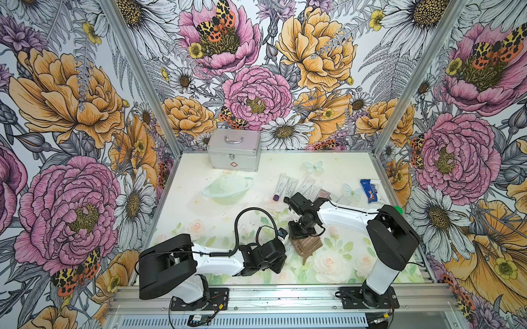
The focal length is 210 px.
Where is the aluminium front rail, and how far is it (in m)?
(259, 307), 0.743 m
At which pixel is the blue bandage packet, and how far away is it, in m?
(369, 189), 1.030 m
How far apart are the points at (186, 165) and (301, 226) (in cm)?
74.6
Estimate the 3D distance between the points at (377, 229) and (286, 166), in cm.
72.7
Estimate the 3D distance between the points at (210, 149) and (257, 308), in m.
0.716
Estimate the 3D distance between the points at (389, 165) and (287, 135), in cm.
59.5
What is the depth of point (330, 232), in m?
0.918
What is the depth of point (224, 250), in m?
0.568
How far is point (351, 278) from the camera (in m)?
0.809
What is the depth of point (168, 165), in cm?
117.9
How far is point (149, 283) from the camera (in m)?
0.428
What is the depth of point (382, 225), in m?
0.481
